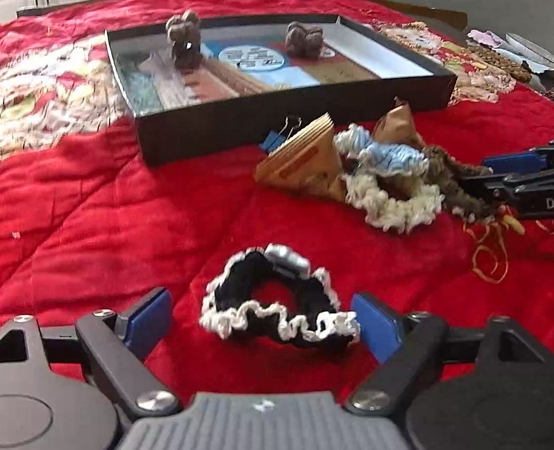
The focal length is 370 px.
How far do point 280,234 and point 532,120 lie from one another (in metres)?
0.408

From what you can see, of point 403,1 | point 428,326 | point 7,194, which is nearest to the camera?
point 428,326

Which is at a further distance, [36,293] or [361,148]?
[361,148]

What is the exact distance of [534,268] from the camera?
0.669 ft

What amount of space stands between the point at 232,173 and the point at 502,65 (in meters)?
0.651

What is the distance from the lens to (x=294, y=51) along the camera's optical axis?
379mm

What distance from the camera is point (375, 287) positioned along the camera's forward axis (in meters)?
0.184

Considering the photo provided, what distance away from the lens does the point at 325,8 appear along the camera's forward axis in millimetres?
611

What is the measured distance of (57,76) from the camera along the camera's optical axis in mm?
326

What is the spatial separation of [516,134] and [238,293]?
1.198 ft

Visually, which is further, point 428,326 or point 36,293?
point 36,293

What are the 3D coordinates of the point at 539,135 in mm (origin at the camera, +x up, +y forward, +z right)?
(104, 358, 325)

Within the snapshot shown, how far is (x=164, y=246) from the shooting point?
0.188 meters

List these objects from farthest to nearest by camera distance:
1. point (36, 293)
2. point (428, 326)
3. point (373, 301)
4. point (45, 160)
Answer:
point (45, 160), point (36, 293), point (373, 301), point (428, 326)

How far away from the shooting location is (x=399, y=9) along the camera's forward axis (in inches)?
33.75

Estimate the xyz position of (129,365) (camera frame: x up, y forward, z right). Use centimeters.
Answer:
(-3.2, 7.3, -3.2)

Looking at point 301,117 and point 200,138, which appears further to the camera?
point 301,117

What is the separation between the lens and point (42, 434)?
4.5 centimetres

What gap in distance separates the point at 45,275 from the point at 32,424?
14.0cm

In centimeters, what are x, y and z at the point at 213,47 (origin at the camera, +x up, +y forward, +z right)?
(20.2, 38.1, -7.2)

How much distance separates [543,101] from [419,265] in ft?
1.562

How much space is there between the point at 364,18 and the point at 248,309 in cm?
63.3

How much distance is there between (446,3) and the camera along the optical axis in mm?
1043
